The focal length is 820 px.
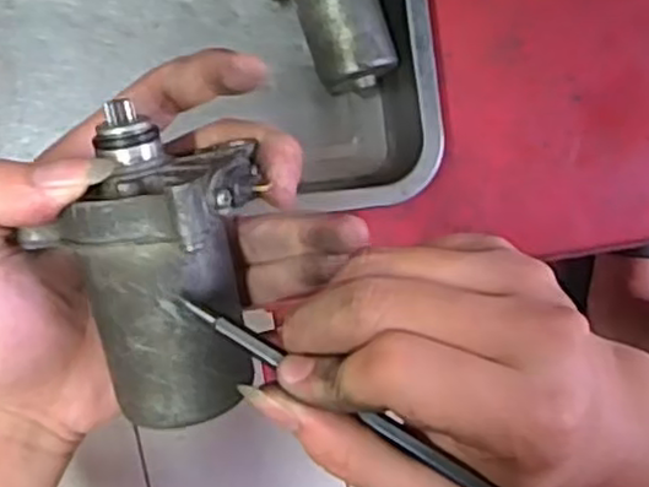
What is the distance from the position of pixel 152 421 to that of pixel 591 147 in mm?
381

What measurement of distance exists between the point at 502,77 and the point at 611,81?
0.076 meters

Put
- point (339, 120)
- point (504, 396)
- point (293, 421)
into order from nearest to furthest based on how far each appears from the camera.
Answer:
point (504, 396) → point (293, 421) → point (339, 120)

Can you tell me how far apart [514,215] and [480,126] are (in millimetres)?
62

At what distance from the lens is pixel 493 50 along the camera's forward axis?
540 millimetres

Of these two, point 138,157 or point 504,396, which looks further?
point 138,157

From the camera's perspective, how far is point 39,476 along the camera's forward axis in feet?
0.973

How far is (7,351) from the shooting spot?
10.31 inches

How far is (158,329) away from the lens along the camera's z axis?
261 millimetres

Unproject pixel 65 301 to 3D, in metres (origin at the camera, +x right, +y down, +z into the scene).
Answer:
(-0.087, 0.020, 0.278)

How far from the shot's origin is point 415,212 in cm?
52.8

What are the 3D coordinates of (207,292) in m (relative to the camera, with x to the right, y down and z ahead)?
(-0.038, 0.016, 0.266)

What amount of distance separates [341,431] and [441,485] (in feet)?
0.118

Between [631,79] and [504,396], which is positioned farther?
[631,79]

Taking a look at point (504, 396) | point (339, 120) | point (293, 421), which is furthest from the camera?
point (339, 120)

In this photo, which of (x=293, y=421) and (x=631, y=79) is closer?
(x=293, y=421)

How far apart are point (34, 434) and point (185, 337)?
0.075m

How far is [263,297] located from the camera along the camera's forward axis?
297 mm

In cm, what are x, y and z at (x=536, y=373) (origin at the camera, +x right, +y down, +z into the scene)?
(5.6, 3.5, 21.7)

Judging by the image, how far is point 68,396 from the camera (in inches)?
11.40

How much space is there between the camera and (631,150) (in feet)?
1.800

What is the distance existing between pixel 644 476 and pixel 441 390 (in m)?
0.107

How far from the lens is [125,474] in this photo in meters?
0.810
